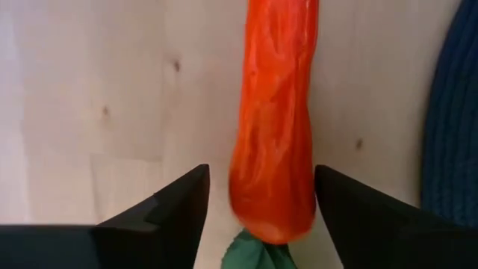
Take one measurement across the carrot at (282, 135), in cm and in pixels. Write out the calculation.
Physical span ~ 2.8 cm
Edge pixels: (238, 131), (311, 138)
Span in the image = sqrt((311 - 238)**2 + (138 - 131)**2) = 73 px
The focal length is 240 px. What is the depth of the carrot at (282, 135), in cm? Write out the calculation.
Distance from the camera = focal length * physical span / span in the image = 240 * 2.8 / 73 = 9.2 cm
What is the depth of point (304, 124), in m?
0.09
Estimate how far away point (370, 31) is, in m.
0.11
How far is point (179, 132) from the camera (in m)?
0.13
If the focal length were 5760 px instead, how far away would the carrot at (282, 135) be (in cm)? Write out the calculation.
Distance from the camera = focal length * physical span / span in the image = 5760 * 2.8 / 73 = 220.9 cm
